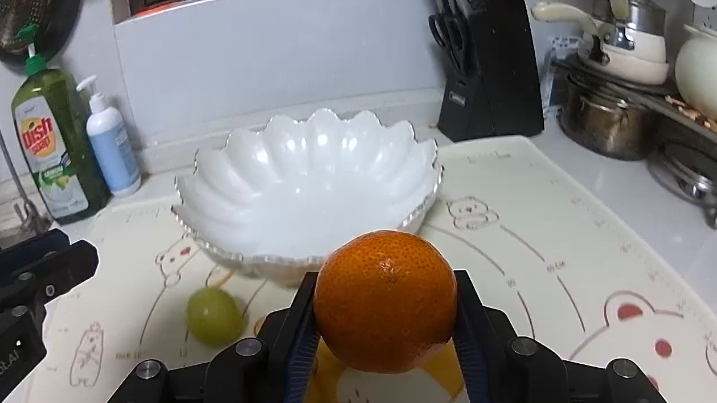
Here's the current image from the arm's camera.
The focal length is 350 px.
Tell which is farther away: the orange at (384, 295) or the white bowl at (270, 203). white bowl
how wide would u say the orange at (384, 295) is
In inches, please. 1.6
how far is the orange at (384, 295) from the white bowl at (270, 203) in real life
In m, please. 0.340
